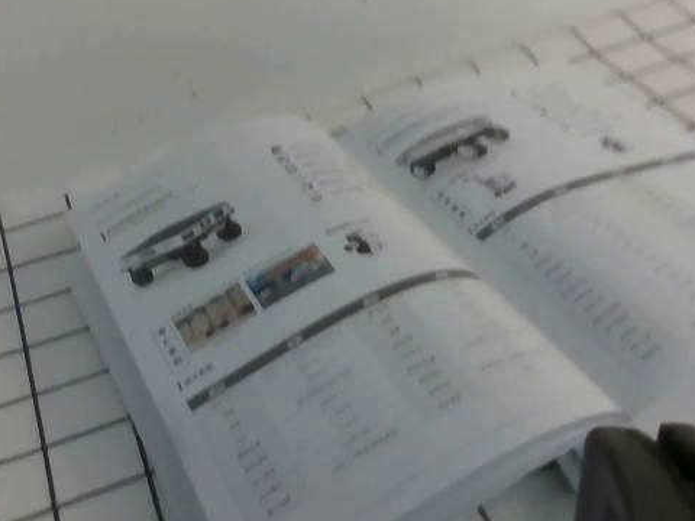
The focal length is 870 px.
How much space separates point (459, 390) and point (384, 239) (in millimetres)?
116

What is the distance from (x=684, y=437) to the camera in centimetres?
10.8

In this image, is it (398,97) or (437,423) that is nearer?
(437,423)

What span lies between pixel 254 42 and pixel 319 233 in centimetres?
21.0

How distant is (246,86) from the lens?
0.67 meters

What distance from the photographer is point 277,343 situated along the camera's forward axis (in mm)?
454

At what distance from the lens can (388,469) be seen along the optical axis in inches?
15.47

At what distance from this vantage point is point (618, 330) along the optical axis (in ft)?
1.53

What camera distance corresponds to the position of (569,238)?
0.52 meters

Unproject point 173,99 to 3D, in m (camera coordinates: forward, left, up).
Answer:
(0.646, 0.130, 0.120)

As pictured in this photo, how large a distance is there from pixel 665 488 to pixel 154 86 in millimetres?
585

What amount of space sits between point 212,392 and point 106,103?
0.905 feet

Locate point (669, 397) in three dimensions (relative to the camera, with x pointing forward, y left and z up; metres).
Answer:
(0.444, -0.159, -0.068)

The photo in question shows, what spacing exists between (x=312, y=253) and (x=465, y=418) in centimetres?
13.8

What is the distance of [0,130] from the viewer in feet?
1.98

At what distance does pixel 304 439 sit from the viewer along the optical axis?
1.354 feet

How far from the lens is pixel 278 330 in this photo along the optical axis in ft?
1.51

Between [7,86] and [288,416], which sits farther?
[7,86]

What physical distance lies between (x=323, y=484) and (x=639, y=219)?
10.13 inches

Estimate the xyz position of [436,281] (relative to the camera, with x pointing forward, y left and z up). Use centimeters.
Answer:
(47.4, -4.8, -1.1)
